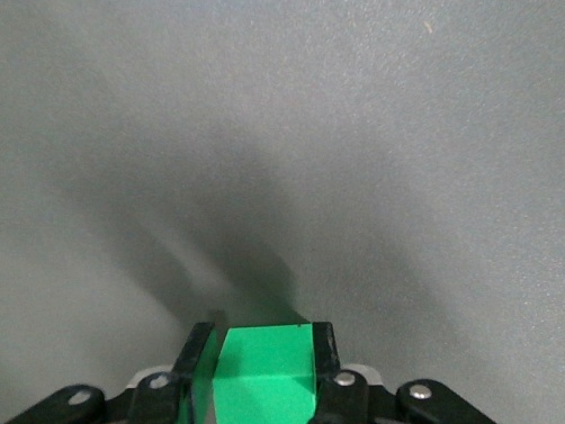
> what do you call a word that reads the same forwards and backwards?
it's called a palindrome.
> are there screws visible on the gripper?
yes, there are silver screws on its black parts.
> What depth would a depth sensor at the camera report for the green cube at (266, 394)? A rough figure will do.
14cm.
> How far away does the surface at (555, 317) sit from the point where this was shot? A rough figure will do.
17cm.
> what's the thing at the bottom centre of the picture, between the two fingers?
a green block
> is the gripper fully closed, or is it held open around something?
partly open, around an object
